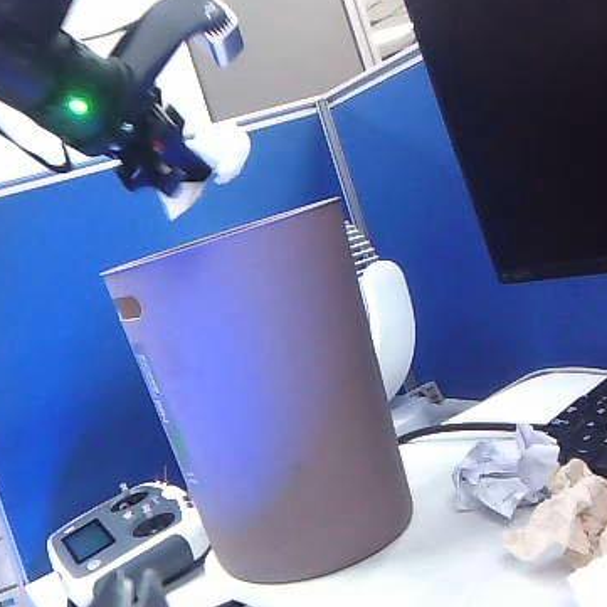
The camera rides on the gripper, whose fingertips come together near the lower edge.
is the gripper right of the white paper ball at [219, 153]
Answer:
no
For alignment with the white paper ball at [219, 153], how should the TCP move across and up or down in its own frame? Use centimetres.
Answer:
1.1 centimetres to the right, 11.5 centimetres down
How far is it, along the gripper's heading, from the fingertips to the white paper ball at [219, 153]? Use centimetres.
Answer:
42.7 centimetres
